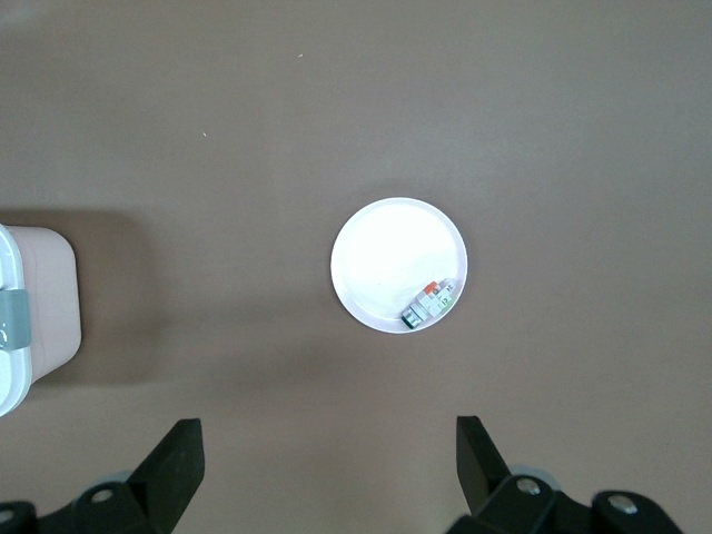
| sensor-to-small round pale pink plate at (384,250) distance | 59.4 centimeters |
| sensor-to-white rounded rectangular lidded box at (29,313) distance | 47.1 centimeters |
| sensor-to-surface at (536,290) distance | 59.9 centimeters |
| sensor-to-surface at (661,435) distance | 62.0 centimeters |
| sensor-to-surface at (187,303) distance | 61.0 centimeters |
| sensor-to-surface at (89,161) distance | 59.0 centimeters |
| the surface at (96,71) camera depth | 57.6 centimeters |
